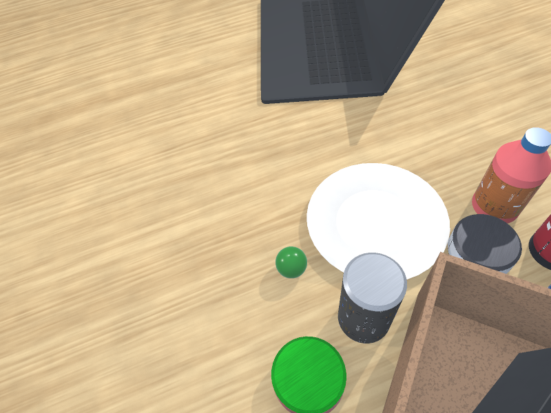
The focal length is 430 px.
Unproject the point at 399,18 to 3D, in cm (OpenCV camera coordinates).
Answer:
(21.1, -32.0, 73.1)

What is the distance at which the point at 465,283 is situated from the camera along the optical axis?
0.473 m

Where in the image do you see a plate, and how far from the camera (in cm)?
(378, 217), 62.4 cm

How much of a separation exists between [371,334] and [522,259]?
247 mm

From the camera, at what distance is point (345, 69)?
794mm

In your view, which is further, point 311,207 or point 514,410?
point 311,207

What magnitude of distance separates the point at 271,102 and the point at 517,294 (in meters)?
0.501

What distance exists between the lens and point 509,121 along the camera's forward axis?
2.337 ft

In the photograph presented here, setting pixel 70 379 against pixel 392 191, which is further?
pixel 392 191

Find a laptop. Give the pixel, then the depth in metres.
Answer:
(337, 46), 0.833 metres

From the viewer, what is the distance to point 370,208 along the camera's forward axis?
0.634 meters

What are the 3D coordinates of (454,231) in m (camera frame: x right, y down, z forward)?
(0.238, 0.033, 0.570)

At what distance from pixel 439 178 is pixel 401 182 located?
0.064 metres

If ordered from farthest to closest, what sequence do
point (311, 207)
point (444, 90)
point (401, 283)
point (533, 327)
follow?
point (444, 90) → point (311, 207) → point (533, 327) → point (401, 283)

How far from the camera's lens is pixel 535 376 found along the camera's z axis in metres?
0.378

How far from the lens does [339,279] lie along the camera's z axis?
0.580 metres

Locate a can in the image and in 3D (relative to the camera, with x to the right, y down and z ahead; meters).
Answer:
(308, 376), at (0.037, 0.190, 0.481)

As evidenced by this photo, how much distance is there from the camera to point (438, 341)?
1.714 feet

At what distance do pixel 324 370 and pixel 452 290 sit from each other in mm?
175

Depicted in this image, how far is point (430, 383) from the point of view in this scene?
1.631 feet

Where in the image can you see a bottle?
[514, 176]
